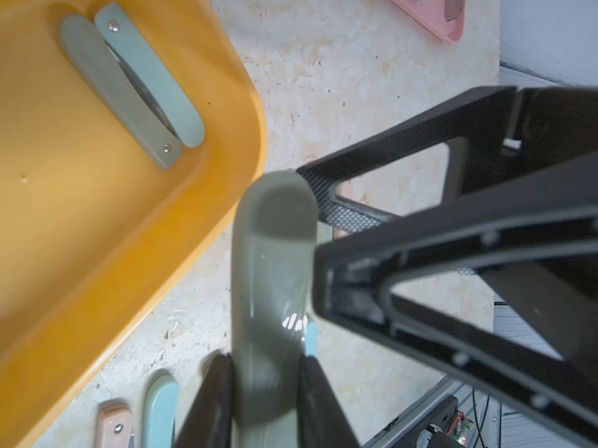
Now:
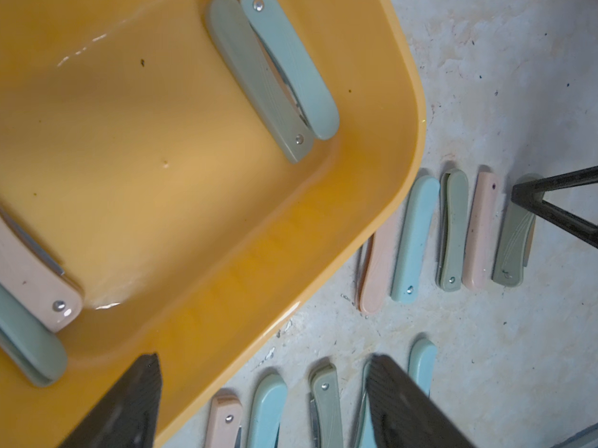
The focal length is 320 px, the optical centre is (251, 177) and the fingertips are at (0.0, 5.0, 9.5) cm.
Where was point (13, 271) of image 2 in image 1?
out of view
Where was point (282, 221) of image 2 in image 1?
[156, 224]
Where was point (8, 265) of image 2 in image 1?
out of view
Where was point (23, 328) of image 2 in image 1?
out of view
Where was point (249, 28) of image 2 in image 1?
[106, 47]
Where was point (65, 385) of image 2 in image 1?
out of view
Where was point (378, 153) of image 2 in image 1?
[236, 155]
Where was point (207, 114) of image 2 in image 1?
[69, 127]
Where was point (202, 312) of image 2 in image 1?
[73, 322]
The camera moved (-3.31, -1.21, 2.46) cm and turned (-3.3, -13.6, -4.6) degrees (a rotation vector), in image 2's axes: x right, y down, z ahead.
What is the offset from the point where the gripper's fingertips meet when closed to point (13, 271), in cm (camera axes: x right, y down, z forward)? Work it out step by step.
Same point in image 1: out of view, so can't triangulate
Depth by eye ≈ 15.2 cm
Right of the camera ≈ -11.4 cm
Down from the camera ≈ 4.2 cm
Offset = (right, down, depth) - fingertips = (-11.4, 4.2, 15.2) - (0.0, 5.0, 9.5) = (-11.4, -0.8, 5.7) cm
Between the fingers? no
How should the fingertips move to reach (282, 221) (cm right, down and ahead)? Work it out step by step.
Same point in image 1: (156, 224)
Lens distortion: small
Without the rotation = (156, 224) rotated by (3.3, 13.6, 4.6) degrees = (232, 199)
Disparity in x = 232 - 282 = -50 px
Pixels from centre = 232 - 251 = -19 px
Depth = (focal length × move right - pixels from centre × move ahead) / disparity = (320 × (-3.31) - (-19) × 2.46) / (-50) = (-1059.2 - (-46.74)) / (-50) = -1012.46 / (-50) = 20.2 cm
Right of the camera ≈ 1.9 cm
Down from the camera ≈ 2.6 cm
Offset = (right, down, depth) - fingertips = (1.9, 2.6, 20.2) - (0.0, 5.0, 9.5) = (1.9, -2.4, 10.7) cm
Between the fingers? no
